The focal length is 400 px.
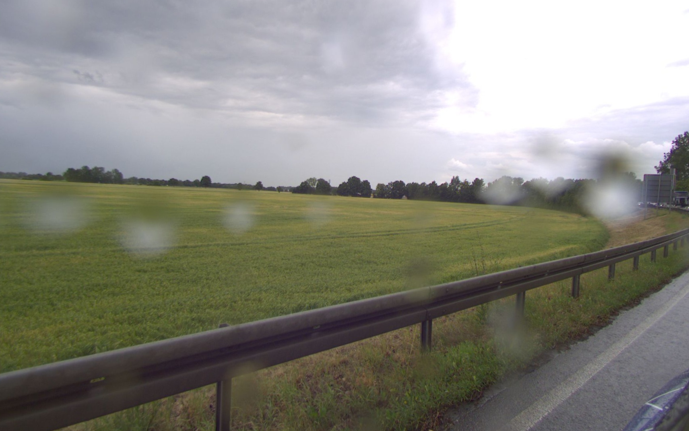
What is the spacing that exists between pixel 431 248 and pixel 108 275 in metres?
16.6

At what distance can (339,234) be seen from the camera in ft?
92.0

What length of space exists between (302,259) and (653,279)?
12474 millimetres

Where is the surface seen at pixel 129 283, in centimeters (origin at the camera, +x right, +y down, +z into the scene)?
(-616, 188, 1140)

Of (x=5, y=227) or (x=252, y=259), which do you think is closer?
(x=252, y=259)

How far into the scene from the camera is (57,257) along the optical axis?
49.3 ft

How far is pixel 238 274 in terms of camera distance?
13462 millimetres

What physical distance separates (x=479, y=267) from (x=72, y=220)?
28812 mm

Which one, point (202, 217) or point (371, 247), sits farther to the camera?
point (202, 217)

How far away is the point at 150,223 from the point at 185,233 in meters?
7.26

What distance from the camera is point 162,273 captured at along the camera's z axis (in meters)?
12.8

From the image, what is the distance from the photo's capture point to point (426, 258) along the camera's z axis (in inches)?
759

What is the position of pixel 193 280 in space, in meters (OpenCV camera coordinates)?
(-4.70, 1.94, 12.39)

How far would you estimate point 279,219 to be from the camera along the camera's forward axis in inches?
1644

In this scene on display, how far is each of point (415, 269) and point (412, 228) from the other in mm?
22664

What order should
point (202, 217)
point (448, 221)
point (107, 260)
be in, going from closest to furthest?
1. point (107, 260)
2. point (202, 217)
3. point (448, 221)

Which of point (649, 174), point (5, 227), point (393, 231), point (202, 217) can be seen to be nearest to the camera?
point (5, 227)

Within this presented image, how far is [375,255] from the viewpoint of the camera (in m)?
19.4

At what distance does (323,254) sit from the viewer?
18940mm

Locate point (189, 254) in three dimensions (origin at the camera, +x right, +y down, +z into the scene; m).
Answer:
(-6.73, 1.62, 17.28)

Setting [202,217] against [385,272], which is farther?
[202,217]

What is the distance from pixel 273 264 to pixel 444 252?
1054 centimetres

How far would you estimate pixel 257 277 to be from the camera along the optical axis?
13.2m
